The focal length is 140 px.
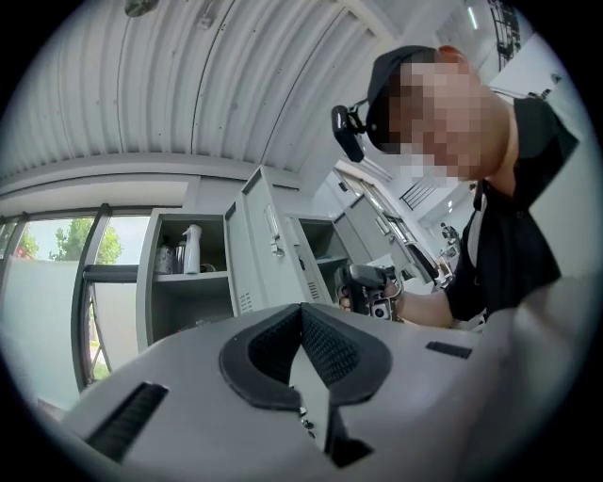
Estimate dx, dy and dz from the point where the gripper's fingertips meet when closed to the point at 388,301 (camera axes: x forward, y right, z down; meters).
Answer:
(0.119, 0.156, 0.066)

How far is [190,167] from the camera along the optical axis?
101.6 cm

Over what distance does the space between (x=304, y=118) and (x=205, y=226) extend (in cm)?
139.9

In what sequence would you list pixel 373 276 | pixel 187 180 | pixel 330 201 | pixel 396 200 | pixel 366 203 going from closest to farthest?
pixel 373 276 → pixel 366 203 → pixel 187 180 → pixel 330 201 → pixel 396 200

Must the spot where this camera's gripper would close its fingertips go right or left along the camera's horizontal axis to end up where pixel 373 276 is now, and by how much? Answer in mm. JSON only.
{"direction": "right", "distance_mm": 112}

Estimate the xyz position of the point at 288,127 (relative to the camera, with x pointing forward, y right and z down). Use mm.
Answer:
(1221, -121, -1116)

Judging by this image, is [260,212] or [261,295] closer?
[261,295]

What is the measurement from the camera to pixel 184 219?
1.443 ft

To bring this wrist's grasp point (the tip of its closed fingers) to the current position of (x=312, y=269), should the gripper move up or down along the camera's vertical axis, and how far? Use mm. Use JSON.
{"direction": "down", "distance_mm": 75}

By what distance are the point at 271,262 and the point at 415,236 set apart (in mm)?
6178

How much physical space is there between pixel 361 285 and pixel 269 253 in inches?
7.61

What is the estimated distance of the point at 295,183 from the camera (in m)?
1.679

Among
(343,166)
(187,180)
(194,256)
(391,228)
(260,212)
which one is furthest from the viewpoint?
(343,166)

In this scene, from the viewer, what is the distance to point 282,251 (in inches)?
10.85

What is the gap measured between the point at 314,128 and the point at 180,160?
1.363 m

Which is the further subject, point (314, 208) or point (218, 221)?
point (314, 208)

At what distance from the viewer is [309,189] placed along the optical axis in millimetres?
1756

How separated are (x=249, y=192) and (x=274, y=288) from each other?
313 mm

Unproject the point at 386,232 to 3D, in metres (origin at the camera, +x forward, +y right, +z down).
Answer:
(0.603, 0.399, -0.028)

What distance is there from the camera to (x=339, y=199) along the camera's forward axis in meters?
2.268

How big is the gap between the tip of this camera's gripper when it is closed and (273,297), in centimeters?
18.9

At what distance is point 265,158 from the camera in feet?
4.711

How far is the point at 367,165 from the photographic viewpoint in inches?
185.54

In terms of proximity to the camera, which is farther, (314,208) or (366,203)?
(314,208)

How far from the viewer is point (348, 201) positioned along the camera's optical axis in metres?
2.372

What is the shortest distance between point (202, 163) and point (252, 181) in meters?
1.136

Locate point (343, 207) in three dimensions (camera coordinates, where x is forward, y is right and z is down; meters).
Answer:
(2.150, 0.667, -0.479)
